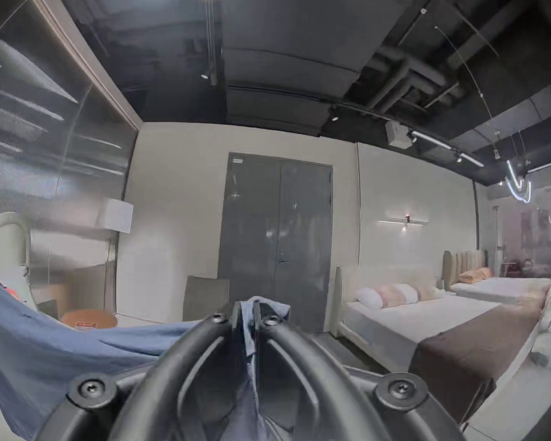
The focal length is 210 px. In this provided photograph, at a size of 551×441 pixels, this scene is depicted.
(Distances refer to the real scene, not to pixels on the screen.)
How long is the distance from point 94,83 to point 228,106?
1.62 metres

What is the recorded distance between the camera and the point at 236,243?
2545 mm

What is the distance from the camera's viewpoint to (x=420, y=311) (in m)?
1.87

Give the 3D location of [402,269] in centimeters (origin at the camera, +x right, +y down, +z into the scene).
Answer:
(190.2, 72.5, 275.6)

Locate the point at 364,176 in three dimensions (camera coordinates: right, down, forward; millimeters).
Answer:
(1349, -642, 2979)

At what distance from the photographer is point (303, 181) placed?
2811 mm

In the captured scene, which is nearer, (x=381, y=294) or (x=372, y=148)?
(x=381, y=294)

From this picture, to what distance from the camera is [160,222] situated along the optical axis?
2.35 m

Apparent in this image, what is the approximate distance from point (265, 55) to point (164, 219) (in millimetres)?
2146

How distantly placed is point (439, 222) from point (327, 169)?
2.50 metres

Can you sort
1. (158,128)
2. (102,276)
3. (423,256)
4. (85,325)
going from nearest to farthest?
(85,325) < (102,276) < (158,128) < (423,256)

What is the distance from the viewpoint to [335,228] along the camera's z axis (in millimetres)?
2825

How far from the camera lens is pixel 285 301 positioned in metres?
2.60

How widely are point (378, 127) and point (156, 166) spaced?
3.62 metres

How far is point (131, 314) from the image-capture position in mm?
2087

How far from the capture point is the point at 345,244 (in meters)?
2.83

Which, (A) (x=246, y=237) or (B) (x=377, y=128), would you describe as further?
(B) (x=377, y=128)

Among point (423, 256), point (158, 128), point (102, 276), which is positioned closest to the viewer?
point (102, 276)

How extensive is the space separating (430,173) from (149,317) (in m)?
5.15

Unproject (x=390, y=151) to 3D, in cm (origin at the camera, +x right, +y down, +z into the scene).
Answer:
(198.2, -114.9, 316.3)

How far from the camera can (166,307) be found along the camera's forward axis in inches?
87.52

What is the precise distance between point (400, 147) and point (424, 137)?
92.4 centimetres
